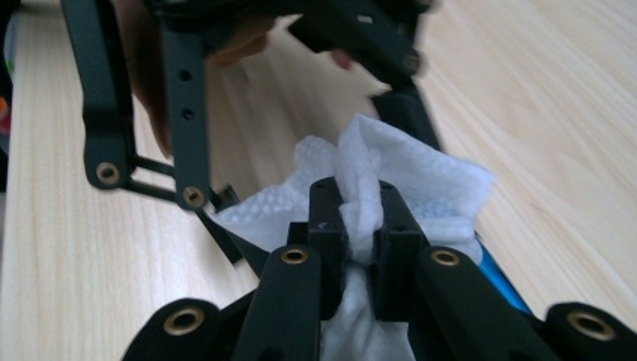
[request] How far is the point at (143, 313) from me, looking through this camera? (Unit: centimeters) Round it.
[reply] 12 centimeters
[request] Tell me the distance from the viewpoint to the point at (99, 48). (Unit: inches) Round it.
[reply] 3 inches
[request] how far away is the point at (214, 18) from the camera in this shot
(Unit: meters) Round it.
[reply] 0.09 meters
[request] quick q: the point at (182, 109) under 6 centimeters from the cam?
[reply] No
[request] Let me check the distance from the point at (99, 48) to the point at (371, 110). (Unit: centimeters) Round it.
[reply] 12 centimeters
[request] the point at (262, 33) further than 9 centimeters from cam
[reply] Yes
